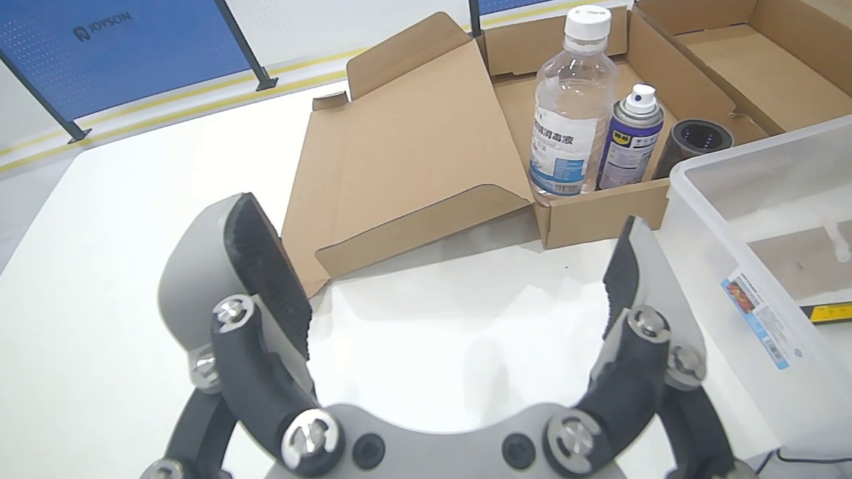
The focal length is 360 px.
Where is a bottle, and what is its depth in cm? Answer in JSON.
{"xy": [571, 118], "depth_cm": 27.7}
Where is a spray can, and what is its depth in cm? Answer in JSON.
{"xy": [631, 139], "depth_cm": 30.6}
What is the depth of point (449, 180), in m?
0.347
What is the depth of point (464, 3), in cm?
229.8
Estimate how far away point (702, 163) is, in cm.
25.4
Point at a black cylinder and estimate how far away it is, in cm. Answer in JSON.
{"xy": [700, 142], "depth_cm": 31.9}
